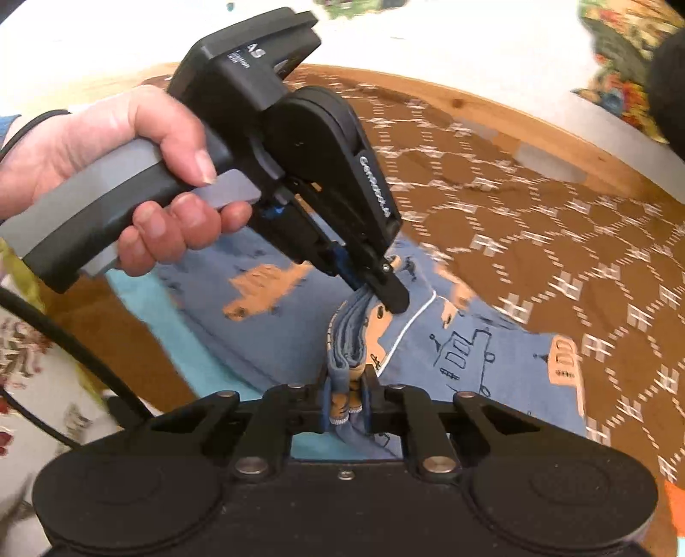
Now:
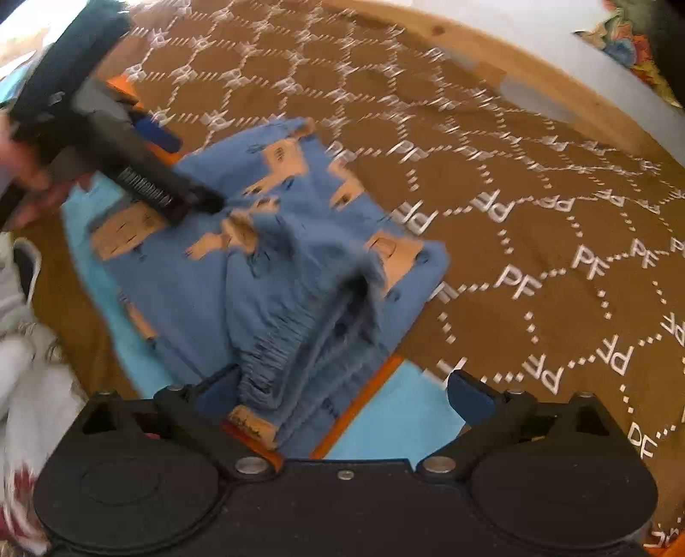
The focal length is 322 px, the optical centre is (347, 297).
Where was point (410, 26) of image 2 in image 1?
[431, 101]
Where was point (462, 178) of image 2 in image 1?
[538, 265]
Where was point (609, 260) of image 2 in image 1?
[650, 311]
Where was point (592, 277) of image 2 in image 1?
[644, 329]
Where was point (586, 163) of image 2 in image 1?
[609, 222]
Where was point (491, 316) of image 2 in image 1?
[591, 379]
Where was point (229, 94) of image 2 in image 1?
hidden
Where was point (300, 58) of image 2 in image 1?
hidden
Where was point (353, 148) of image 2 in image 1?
[444, 247]
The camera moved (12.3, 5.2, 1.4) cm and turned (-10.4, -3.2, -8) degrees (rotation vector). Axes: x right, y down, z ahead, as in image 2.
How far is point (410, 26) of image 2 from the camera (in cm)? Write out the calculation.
Same point in image 1: (431, 101)
Lens distortion: too large to triangulate
Estimated depth ≈ 39.4 cm
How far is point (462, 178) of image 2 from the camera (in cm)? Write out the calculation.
Same point in image 1: (538, 265)
Lens distortion: too large to triangulate
Estimated depth ≈ 26.5 cm
